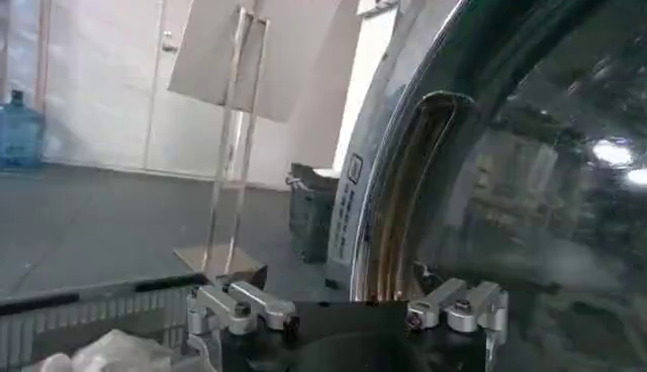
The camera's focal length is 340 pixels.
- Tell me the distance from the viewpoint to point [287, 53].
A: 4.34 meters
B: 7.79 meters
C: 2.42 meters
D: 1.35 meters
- D
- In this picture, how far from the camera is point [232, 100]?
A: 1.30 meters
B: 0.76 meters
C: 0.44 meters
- A
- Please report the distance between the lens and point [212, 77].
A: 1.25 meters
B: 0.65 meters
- A
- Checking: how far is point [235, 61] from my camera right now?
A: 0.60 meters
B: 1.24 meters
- B
